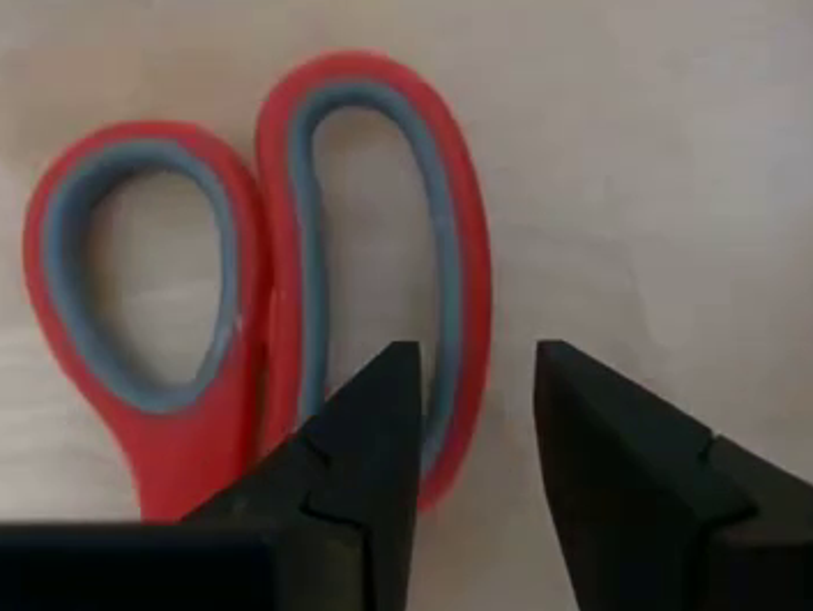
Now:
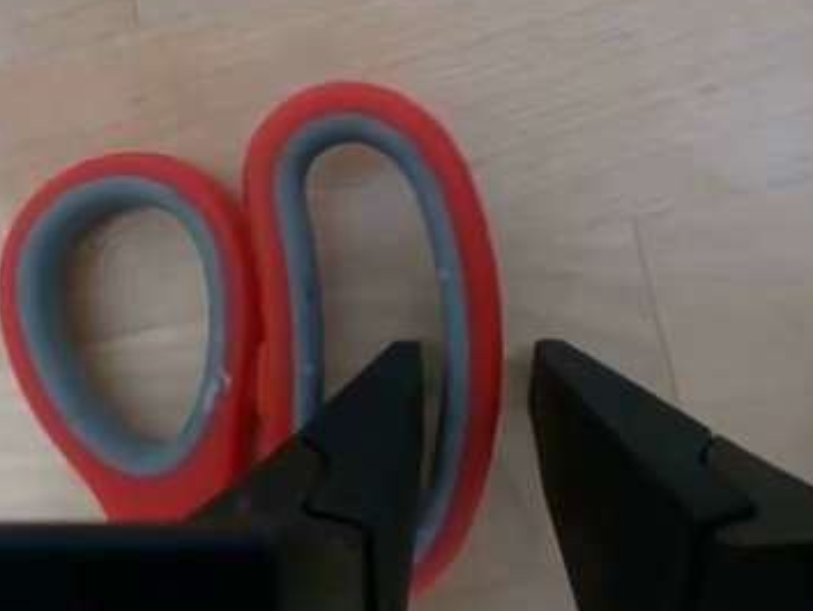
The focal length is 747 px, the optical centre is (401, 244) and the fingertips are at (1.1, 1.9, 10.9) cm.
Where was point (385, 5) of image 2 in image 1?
out of view
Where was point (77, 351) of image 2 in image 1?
[98, 307]
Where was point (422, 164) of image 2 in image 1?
[421, 126]
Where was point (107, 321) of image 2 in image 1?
[125, 274]
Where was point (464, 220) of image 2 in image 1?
[458, 178]
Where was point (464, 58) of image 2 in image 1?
[453, 38]
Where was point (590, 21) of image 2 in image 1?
[565, 7]
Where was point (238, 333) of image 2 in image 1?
[250, 282]
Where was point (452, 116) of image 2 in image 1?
[445, 84]
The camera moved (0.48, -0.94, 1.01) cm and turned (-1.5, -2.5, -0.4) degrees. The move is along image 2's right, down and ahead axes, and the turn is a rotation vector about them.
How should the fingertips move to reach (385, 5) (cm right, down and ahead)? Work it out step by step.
In image 1: out of view, so can't triangulate
Depth by eye ≈ 11.2 cm
Right of the camera = (x - centre x) * depth / focal length = (385 - 401) * 11.2 / 747 = -0.2 cm
Down from the camera = (y - centre y) * depth / focal length = (5 - 244) * 11.2 / 747 = -3.6 cm
Offset = (right, down, depth) - fingertips = (-0.2, -3.6, 11.2) - (1.1, 1.9, 10.9) = (-1.3, -5.5, 0.3) cm
Between the fingers? no
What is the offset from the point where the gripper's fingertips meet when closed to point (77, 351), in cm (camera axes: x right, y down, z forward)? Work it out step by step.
In image 1: (98, 307)
Lens distortion: small
With the camera's turn undone = (98, 307) rotated by (1.5, 2.5, 0.4) degrees = (135, 285)
Disparity in y = 285 - 351 = -66 px
Pixels from centre = 285 - 244 = 41 px
Depth = (focal length * move down - pixels from centre * move ahead) / disparity = (747 * (-0.94) - 41 * 1.01) / (-66) = (-702.18 - 41.41) / (-66) = -743.59 / (-66) = 11.3 cm
Right of the camera = (x - centre x) * depth / focal length = (77 - 401) * 11.3 / 747 = -4.9 cm
Down from the camera = (y - centre y) * depth / focal length = (351 - 244) * 11.3 / 747 = 1.6 cm
Offset = (right, down, depth) - fingertips = (-4.9, 1.6, 11.3) - (1.1, 1.9, 10.9) = (-6.0, -0.3, 0.4) cm
Between the fingers? no
